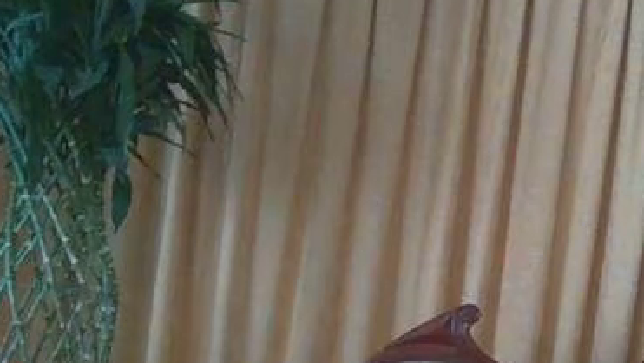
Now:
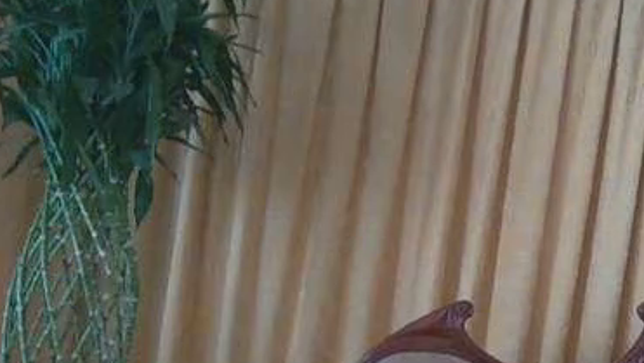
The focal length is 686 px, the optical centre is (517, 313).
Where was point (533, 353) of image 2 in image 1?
[545, 360]
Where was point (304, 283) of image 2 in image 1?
[299, 288]
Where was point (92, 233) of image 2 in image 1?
[63, 238]
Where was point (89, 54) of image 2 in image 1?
[51, 41]
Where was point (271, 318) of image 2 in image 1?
[265, 326]
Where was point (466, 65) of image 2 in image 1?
[467, 52]
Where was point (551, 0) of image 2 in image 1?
out of view
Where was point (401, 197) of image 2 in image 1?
[401, 194]
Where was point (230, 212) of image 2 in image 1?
[219, 214]
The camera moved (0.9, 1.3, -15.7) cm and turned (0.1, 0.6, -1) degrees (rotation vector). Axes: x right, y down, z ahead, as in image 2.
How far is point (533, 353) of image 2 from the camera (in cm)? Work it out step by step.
Match in image 1: (545, 360)
Lens distortion: small
With the camera's turn undone = (545, 360) rotated by (-0.1, -0.6, 1) degrees = (537, 362)
Shift in y = 362 − 353 = 9 px, too small to triangulate
Estimated depth ≈ 256.1 cm
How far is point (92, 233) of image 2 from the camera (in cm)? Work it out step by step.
Match in image 1: (63, 238)
Lens distortion: small
With the camera's turn undone = (63, 238) rotated by (-0.1, -0.6, 1) degrees = (54, 231)
Shift in x = 54 − 92 = -38 px
Pixels from centre = 54 − 517 = -463 px
Depth = (focal length × move right − pixels from centre × move ahead) / shift = (686 × 0.9 − (-463) × (-15.7)) / (-38) = (617.4 − 7269.1) / (-38) = -6651.7 / (-38) = 175.0 cm
